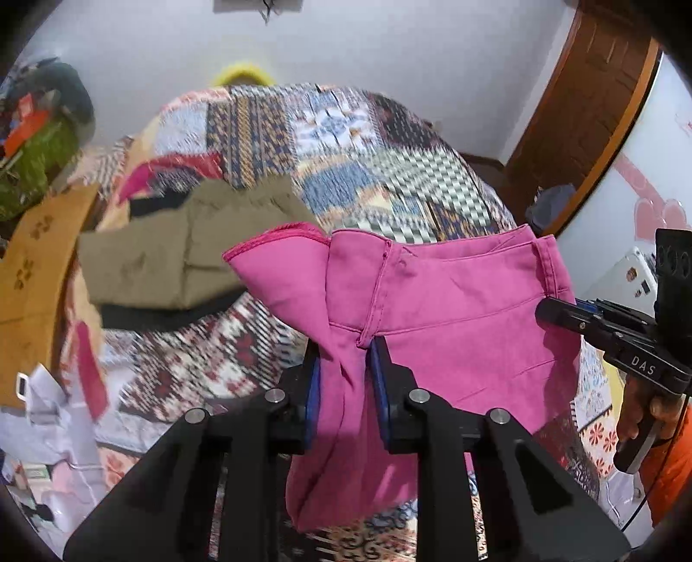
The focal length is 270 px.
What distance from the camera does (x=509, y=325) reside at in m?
0.14

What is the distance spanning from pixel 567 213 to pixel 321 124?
127.3 cm

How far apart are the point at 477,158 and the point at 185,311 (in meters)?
2.33

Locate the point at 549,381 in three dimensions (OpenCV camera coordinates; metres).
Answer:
(0.131, 0.066, 0.126)

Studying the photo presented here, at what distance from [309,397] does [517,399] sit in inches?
4.85

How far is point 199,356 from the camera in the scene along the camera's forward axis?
0.796 feet

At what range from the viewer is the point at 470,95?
136.8 cm

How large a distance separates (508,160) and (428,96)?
1047 mm

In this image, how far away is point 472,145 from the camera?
1788 mm

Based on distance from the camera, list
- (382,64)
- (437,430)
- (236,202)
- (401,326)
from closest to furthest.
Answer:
(437,430) < (401,326) < (236,202) < (382,64)

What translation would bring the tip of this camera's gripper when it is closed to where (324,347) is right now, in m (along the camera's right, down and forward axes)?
(-0.009, -0.008, -0.028)

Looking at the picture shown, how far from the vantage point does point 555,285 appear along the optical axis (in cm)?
14.5

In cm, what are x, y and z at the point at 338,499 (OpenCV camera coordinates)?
(-0.4, 10.4, 9.3)

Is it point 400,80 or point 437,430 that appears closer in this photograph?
point 437,430

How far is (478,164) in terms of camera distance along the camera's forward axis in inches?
76.01

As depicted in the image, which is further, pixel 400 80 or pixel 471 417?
pixel 400 80

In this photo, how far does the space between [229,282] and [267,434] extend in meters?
0.25

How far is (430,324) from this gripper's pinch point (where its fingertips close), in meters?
0.04

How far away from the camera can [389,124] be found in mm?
537

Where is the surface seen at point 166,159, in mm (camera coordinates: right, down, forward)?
(-342, -226, 381)

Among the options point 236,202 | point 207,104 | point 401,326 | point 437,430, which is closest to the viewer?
point 437,430

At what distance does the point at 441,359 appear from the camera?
12.8cm

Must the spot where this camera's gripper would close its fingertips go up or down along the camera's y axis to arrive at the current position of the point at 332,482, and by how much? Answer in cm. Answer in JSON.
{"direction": "down", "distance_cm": 5.8}

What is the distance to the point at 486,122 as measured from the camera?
160.1 cm

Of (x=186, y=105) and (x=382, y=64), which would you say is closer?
(x=186, y=105)

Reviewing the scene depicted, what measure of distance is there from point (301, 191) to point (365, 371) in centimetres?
35.1

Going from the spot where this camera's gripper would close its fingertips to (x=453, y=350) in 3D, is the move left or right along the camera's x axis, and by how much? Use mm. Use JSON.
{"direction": "right", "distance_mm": 57}
